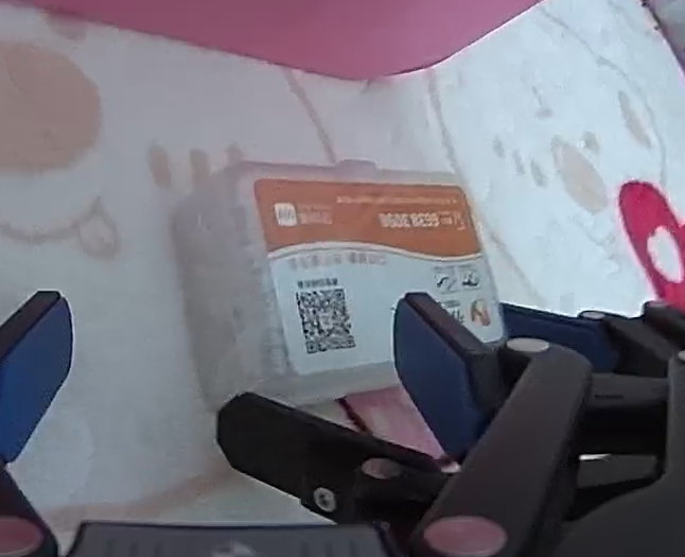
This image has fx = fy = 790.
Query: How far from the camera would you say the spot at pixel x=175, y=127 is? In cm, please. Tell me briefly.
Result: The depth of the spot at pixel x=175, y=127 is 20.7 centimetres.
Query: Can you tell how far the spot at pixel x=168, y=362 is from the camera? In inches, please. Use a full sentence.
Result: The spot at pixel x=168, y=362 has a depth from the camera of 7.3 inches.
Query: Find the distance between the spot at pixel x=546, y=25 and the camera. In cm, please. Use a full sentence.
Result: Measured from the camera, the spot at pixel x=546, y=25 is 38.4 centimetres away.
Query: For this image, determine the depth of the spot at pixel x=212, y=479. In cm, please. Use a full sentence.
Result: From where the picture was taken, the spot at pixel x=212, y=479 is about 18.4 centimetres away.
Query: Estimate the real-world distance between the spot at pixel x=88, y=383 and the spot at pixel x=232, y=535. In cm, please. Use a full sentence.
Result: The actual distance between the spot at pixel x=88, y=383 and the spot at pixel x=232, y=535 is close to 11.3 centimetres.
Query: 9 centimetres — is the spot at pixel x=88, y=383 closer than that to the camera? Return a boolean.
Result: false
